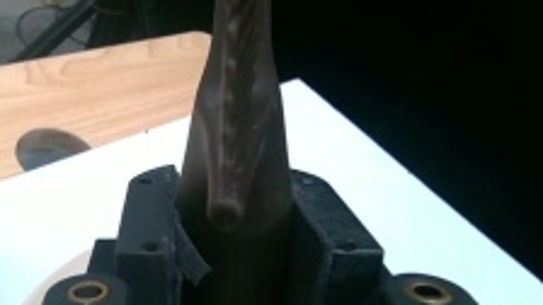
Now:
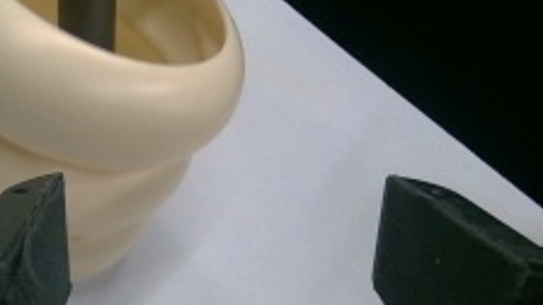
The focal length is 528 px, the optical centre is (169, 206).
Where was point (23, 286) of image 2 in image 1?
on the gripper
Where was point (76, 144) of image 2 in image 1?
out of view
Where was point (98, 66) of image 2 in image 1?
out of view
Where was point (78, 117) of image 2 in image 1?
out of view
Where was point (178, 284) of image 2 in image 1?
out of view
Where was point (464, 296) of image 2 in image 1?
on the gripper
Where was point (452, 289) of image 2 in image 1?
on the gripper
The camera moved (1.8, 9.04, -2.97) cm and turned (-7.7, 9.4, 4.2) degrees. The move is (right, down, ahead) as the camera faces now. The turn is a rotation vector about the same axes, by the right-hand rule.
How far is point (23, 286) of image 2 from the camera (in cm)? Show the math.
Same point in image 1: it moves with the camera, so can't triangulate
Estimated depth ≈ 8.0 cm
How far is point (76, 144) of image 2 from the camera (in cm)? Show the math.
Same point in image 1: out of view, so can't triangulate
Estimated depth ≈ 12.9 cm
